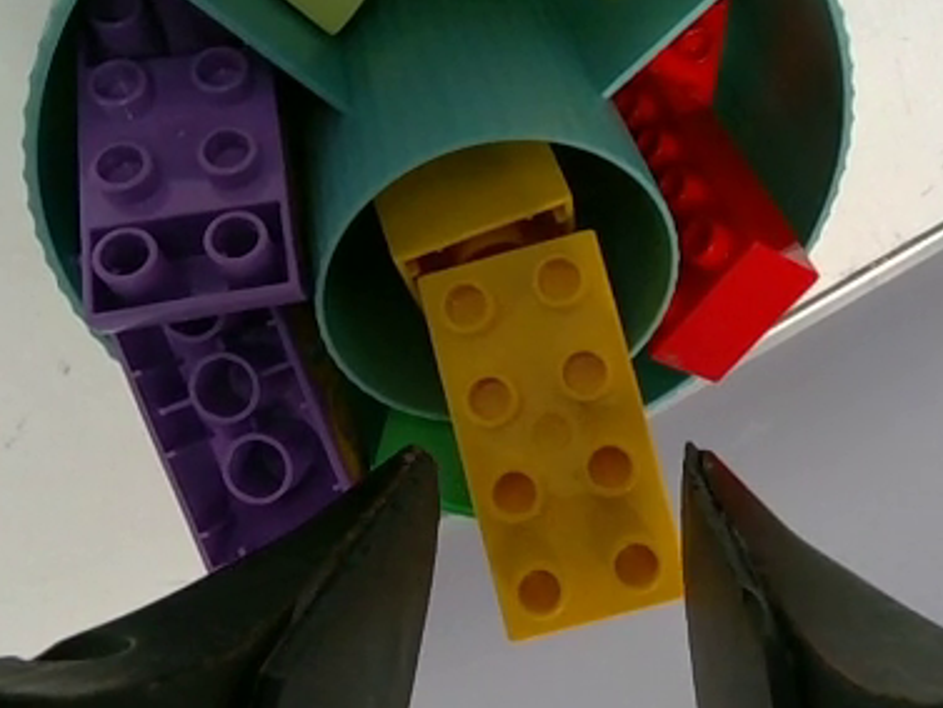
What is the length of the yellow brick at (544, 404) at its widest or tallest, whichever is longer in inches?

Approximately 2.4 inches.

Planning a pinch grasp: is the yellow brick at (544, 404) narrower than the 3 inches finger gap?

Yes.

Quick one: depth of the yellow brick at (544, 404) in inches?

Approximately 6.5 inches.

